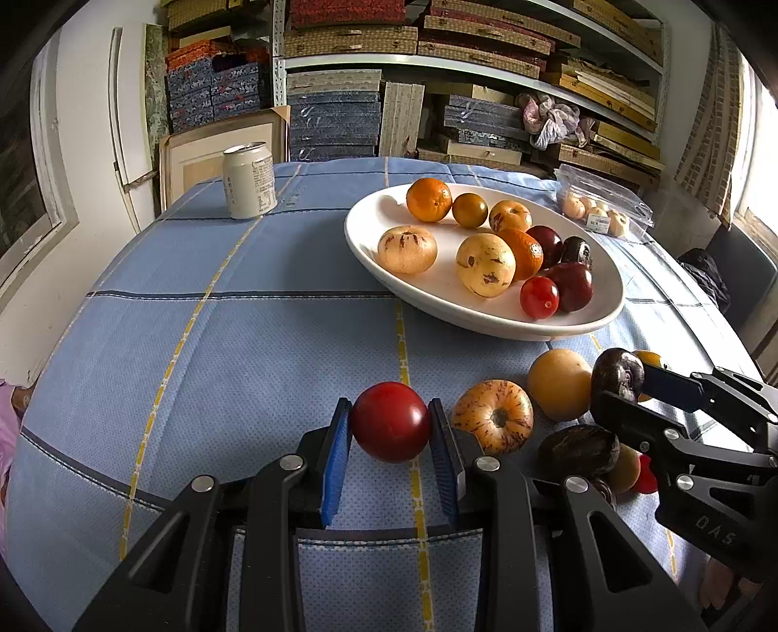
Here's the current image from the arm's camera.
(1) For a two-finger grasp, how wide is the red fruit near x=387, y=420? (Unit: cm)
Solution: 3.0 cm
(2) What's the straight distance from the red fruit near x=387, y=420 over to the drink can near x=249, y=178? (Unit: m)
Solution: 0.312 m
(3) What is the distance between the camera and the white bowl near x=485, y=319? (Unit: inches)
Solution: 6.2 in
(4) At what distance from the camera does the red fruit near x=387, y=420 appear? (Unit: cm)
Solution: 10.6 cm
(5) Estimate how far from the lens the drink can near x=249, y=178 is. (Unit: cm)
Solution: 28.0 cm
